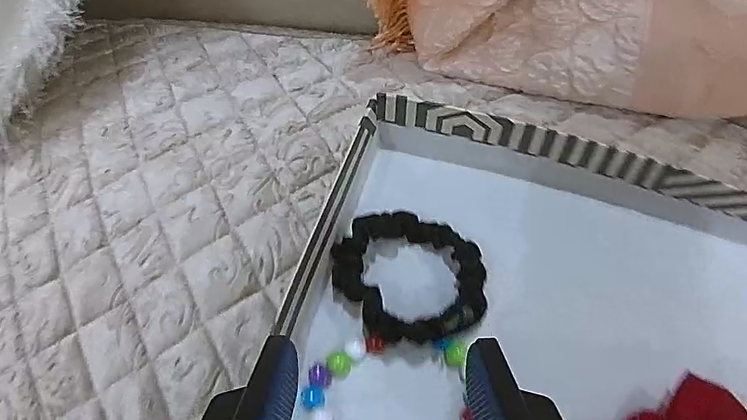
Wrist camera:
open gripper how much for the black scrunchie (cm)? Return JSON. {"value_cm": 6.5}
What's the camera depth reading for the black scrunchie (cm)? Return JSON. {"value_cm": 20.0}
